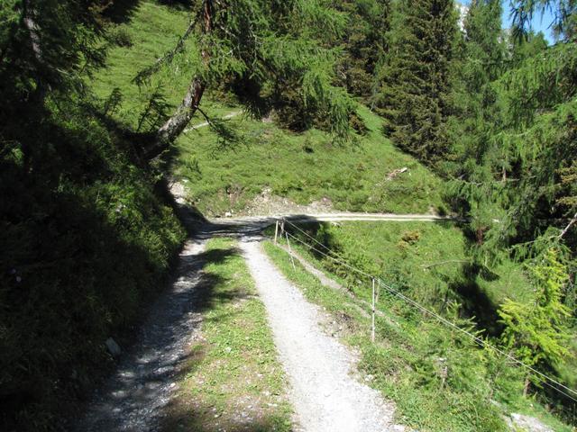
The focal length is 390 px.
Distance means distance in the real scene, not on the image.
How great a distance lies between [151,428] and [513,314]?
31.1 ft

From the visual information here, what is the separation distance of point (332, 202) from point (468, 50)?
51.4 ft

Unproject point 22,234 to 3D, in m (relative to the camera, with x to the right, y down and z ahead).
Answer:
(-3.73, 0.26, 5.45)

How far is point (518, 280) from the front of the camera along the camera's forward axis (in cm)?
2514

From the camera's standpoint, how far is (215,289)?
9836 mm

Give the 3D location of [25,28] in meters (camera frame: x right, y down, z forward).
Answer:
(-3.16, -2.26, 4.66)

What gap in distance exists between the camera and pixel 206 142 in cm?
2939

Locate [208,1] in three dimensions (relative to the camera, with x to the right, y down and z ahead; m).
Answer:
(-2.65, -7.15, 12.89)

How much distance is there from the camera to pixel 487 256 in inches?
546

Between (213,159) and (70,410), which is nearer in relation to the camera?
(70,410)

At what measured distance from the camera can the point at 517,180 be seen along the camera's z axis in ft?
44.0

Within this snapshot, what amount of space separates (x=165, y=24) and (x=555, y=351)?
46244mm

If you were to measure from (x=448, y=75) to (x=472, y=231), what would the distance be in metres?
15.8

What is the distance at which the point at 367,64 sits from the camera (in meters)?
49.0

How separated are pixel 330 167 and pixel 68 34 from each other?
94.7 feet

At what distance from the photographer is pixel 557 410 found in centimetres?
1102

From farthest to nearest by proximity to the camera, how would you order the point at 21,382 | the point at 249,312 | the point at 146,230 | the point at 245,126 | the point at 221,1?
the point at 245,126
the point at 221,1
the point at 146,230
the point at 249,312
the point at 21,382

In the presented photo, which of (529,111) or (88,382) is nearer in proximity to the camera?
(88,382)

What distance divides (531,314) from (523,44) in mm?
8087

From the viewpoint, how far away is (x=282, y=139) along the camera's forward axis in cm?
3428

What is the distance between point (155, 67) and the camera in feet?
41.8

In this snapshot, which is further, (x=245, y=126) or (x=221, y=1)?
(x=245, y=126)

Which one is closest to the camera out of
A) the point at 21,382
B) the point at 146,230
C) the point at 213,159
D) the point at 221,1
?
the point at 21,382
